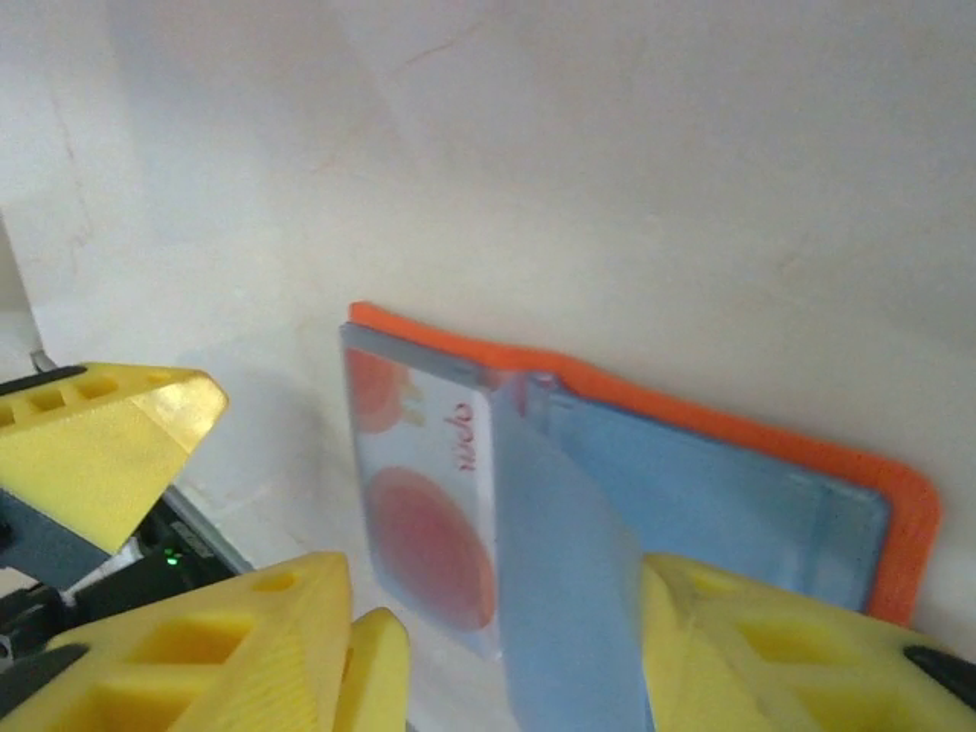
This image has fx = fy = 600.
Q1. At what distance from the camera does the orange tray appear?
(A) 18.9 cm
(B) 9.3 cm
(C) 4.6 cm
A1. (B)

